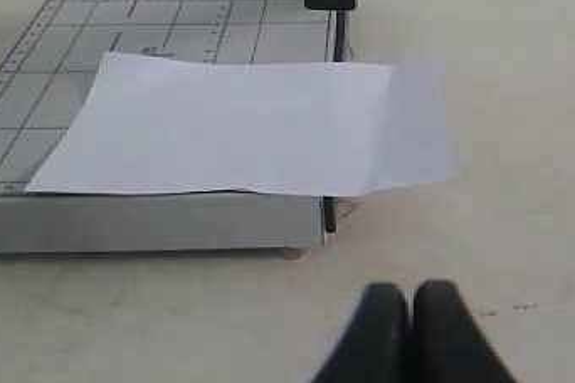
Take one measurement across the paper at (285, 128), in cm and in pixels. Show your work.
Physical span ≈ 18.0 cm
Endpoints: (75, 122), (448, 133)
Span in pixels = sqrt((448 - 75)^2 + (133 - 122)^2) = 373 px
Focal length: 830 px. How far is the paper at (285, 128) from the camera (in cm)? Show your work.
Distance = focal length * physical span / span in pixels = 830 * 18.0 / 373 = 40.1 cm
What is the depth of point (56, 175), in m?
0.370
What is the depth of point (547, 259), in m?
0.382
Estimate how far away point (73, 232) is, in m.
0.366
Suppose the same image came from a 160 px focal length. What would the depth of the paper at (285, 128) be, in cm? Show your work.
Distance = focal length * physical span / span in pixels = 160 * 18.0 / 373 = 7.7 cm
